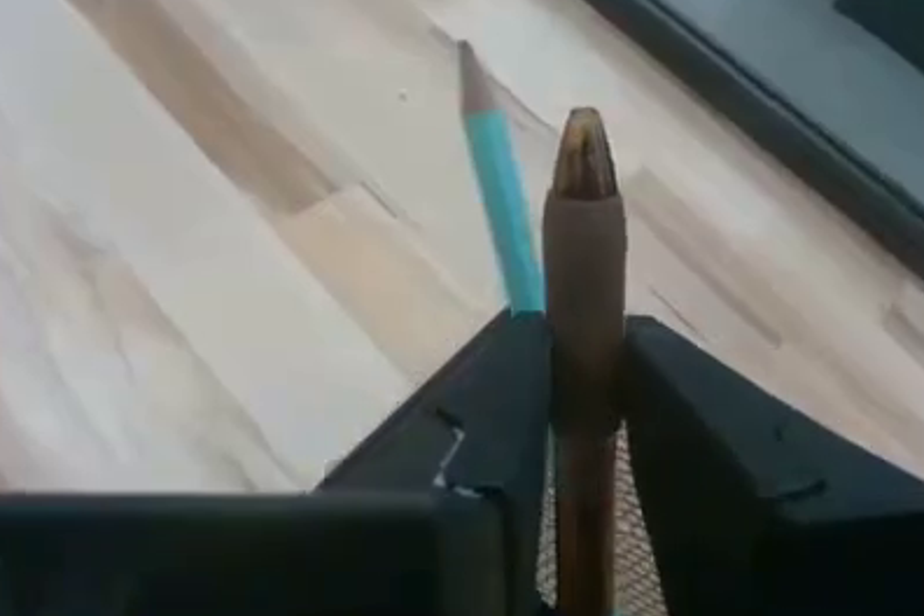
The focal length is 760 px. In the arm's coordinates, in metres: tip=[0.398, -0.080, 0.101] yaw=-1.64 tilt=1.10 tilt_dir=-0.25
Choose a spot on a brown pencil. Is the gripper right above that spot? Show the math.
Brown pencil: pixel (579, 232)
Going straight down, the gripper lands at: (587, 339)
Gap right in the image ≈ -0.009 m
Gap up in the image ≈ 0.001 m
Image right, in the arm's axes = (cos(yaw), sin(yaw)) = (cos(-1.64), sin(-1.64)) = (-0.069, -0.998)
Image up, in the arm's axes = (-sin(yaw), cos(yaw)) = (0.998, -0.069)
Move = gap right × image right + gap up × image up = -0.009 × (-0.069, -0.998) + 0.001 × (0.998, -0.069) = (0.002, 0.009) m
New position = tip + move = (0.398, -0.080) + (0.002, 0.009) = (0.400, -0.071) m
Length of the move = √(0.002² + 0.009²) = 0.009 m
Lined up (within 0.02 m)? 0.009 < 0.02, so yes
